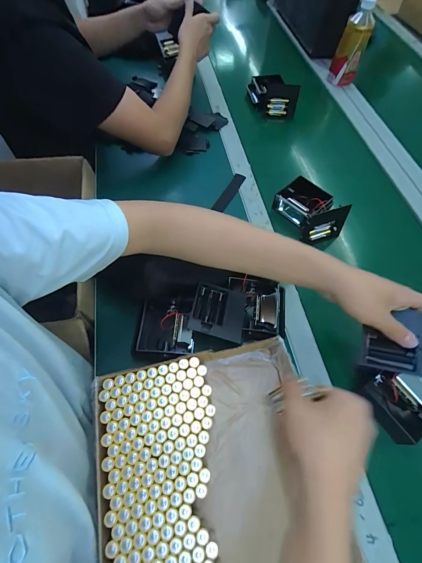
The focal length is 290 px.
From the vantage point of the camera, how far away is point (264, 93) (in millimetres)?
752

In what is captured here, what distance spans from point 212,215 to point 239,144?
404 mm

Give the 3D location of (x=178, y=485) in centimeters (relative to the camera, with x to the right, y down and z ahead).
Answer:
(-3.7, 22.7, 32.8)

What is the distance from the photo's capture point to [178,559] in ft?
0.979

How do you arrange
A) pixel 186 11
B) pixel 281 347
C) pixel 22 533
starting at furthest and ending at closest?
pixel 186 11 → pixel 281 347 → pixel 22 533

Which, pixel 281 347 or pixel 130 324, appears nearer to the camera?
pixel 281 347

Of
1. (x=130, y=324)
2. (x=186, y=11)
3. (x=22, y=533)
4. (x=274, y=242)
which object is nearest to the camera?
(x=22, y=533)

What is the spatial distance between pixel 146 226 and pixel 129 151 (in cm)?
41.7

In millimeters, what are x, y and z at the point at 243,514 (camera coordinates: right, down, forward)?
(39, 279, 354)

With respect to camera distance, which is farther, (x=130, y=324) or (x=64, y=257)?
(x=130, y=324)

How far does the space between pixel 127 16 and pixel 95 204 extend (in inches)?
26.82

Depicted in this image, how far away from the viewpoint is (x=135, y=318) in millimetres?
465

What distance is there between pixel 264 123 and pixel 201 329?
637 mm

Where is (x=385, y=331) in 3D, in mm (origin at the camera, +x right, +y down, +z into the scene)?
(215, 61, 358)

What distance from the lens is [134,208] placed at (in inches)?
14.17

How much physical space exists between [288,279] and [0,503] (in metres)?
0.344

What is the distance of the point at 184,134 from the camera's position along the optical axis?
2.245 feet

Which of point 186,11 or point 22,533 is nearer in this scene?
point 22,533

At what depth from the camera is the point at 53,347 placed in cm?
32.6

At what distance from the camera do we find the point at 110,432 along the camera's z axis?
350mm

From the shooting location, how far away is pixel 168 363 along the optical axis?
0.388 metres

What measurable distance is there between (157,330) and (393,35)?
1371 millimetres

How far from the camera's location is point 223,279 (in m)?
0.465
